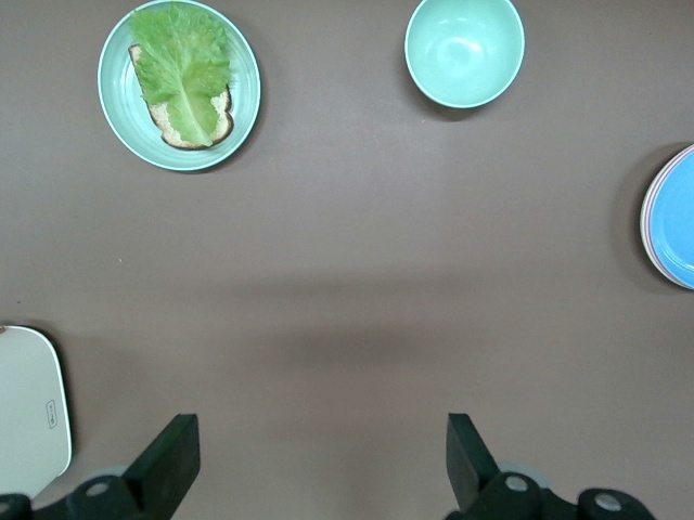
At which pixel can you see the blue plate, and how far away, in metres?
(675,222), 0.539 metres

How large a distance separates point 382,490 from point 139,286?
0.460 metres

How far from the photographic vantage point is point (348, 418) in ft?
1.984

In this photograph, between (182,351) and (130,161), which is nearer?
(130,161)

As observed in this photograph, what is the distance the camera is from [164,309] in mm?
584

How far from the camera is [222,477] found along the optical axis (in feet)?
2.055

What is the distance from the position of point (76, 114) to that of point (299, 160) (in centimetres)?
29.8

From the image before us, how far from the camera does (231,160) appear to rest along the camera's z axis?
0.549m

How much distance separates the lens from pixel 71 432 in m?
0.619

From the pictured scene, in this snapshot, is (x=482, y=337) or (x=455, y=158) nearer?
(x=455, y=158)

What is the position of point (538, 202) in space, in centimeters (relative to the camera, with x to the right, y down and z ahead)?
(24.6, -8.2, 54.9)

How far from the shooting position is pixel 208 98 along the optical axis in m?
0.520

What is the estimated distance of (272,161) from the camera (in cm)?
54.8

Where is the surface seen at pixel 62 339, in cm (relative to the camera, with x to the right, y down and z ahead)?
(-41.2, 10.7, 59.5)

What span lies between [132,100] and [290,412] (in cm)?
47.0

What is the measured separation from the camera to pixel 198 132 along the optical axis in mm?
496

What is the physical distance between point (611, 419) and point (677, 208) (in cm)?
30.5
